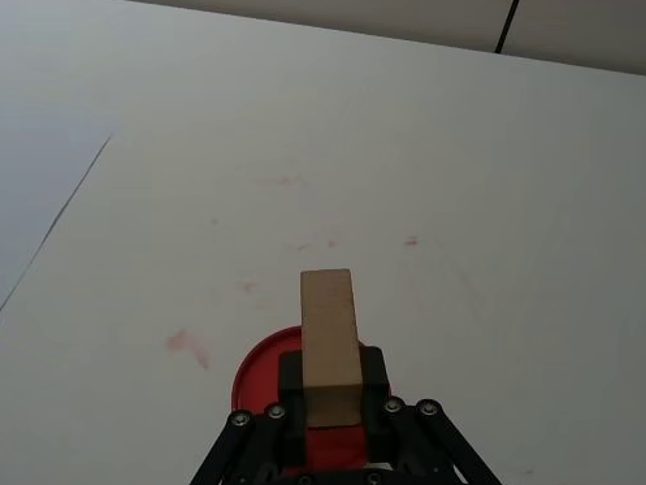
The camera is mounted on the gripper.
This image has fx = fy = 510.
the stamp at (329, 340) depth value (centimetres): 16.2
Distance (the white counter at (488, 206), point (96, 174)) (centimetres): 23.4
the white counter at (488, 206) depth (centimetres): 31.2
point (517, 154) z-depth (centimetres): 34.0
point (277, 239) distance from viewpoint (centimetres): 28.3
